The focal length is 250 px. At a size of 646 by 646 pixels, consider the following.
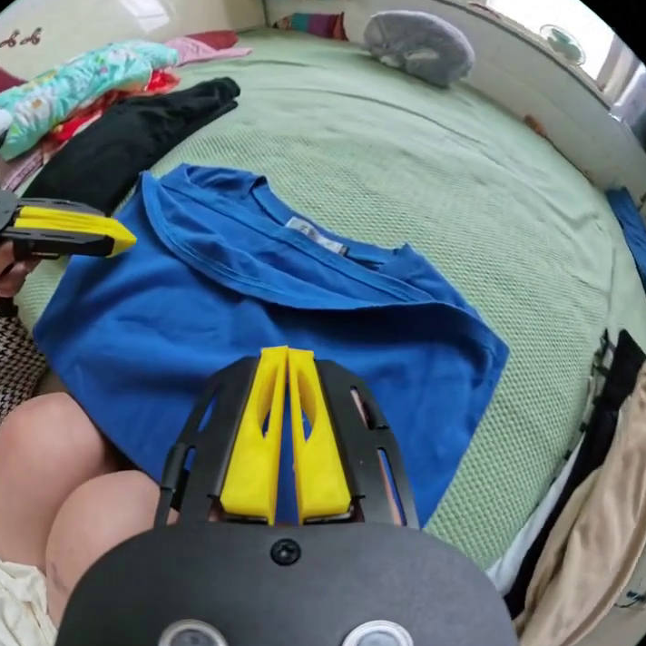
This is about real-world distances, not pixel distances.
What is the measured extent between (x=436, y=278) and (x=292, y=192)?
0.620ft

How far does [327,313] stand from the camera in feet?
0.71

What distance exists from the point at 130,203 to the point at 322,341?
30.6 cm

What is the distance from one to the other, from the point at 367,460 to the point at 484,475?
0.673 ft

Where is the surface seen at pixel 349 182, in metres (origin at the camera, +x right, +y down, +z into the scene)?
(0.037, -0.180, 0.305)

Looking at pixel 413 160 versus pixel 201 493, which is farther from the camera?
pixel 413 160

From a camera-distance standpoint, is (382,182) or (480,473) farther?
(382,182)

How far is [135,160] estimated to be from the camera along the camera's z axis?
0.872 ft

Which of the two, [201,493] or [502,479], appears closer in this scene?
[201,493]

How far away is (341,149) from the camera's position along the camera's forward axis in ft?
1.09

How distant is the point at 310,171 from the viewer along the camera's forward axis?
1.004 ft

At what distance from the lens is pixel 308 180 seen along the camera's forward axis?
0.30m

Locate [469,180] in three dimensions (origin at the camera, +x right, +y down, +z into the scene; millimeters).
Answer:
(241, -238, 351)

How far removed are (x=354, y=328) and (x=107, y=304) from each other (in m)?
0.24

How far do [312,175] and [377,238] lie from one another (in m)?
0.13

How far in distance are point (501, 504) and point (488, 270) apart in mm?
253

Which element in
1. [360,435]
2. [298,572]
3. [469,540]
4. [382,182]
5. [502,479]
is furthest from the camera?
[382,182]

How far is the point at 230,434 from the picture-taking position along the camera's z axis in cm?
7.0

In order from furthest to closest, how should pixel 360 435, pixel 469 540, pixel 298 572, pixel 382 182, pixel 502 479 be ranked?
pixel 382 182 > pixel 502 479 > pixel 469 540 > pixel 360 435 > pixel 298 572

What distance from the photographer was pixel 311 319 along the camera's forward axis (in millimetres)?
217

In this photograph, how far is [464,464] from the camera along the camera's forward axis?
0.18 m

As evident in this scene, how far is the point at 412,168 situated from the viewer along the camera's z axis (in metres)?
0.33

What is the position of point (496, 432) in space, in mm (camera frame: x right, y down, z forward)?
(171, 97, 199)
